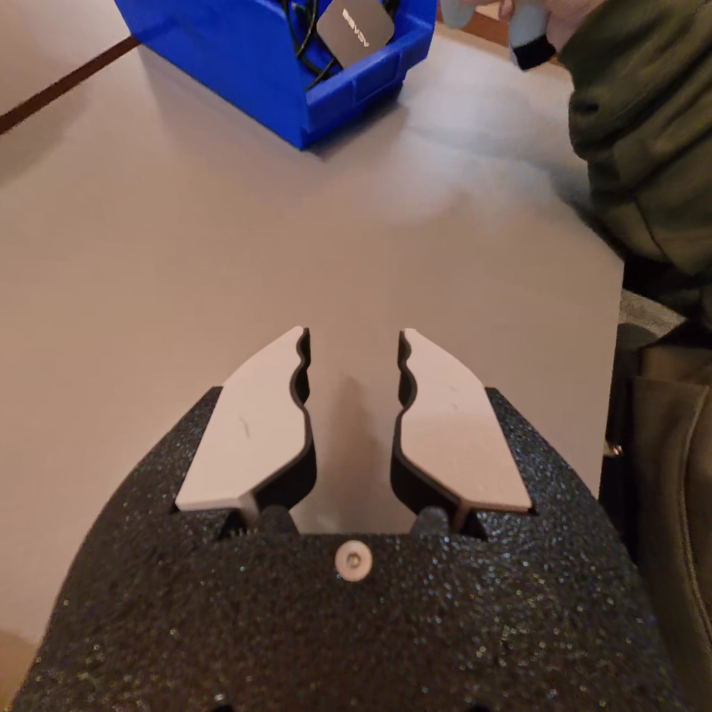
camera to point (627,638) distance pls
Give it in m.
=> 0.044
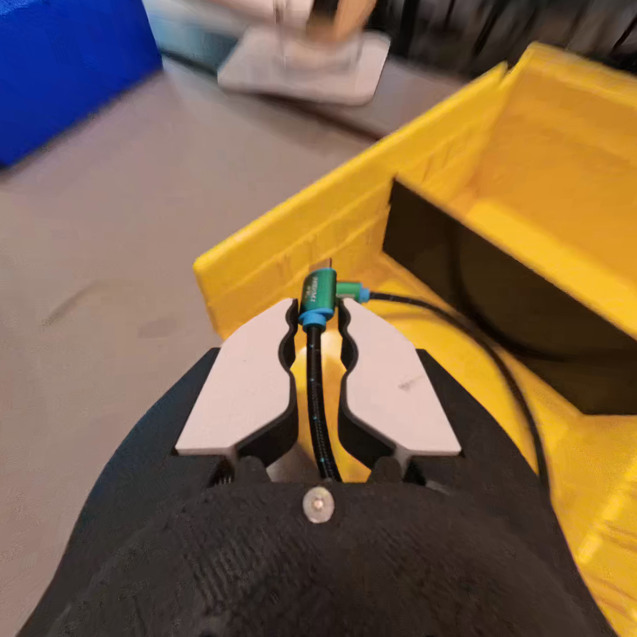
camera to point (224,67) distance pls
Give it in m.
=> 0.389
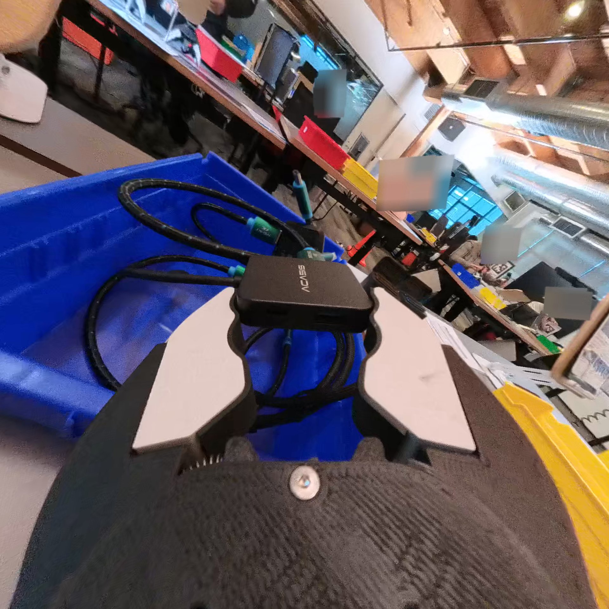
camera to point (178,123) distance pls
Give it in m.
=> 2.192
